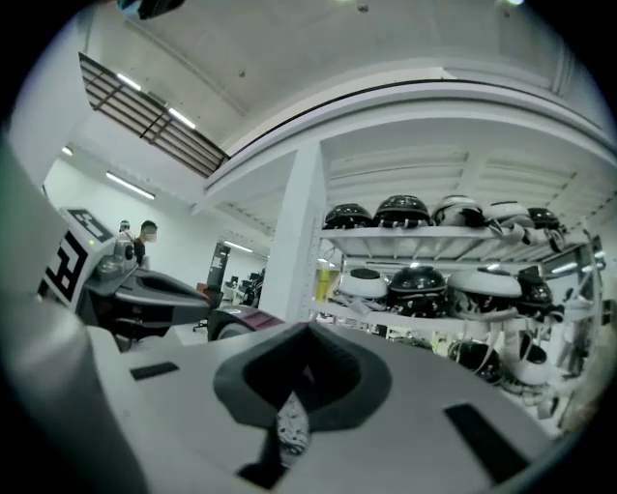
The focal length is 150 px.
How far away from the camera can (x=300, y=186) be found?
0.946 m

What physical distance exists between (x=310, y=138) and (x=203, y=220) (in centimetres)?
370.6

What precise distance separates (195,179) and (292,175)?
2454 mm

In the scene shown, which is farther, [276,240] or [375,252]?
[375,252]

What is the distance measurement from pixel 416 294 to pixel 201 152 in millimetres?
3811

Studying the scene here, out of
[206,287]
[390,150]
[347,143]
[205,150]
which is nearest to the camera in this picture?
[347,143]

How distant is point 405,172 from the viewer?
1388 mm

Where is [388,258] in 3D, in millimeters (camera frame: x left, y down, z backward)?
(-670, 97, -1138)

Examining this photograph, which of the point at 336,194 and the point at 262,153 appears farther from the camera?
the point at 336,194

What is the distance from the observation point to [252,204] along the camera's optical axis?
9.034 ft

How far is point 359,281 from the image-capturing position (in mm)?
715

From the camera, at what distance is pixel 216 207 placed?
2.627m

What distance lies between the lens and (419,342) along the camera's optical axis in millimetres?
625

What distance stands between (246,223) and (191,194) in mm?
1324

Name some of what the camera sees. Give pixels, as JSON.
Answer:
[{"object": "lid", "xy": [241, 319]}]

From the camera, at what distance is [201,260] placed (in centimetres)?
344.0

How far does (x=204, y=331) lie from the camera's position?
2664 millimetres

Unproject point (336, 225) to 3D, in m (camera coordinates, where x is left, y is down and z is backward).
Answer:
(-0.158, -0.123, -0.827)
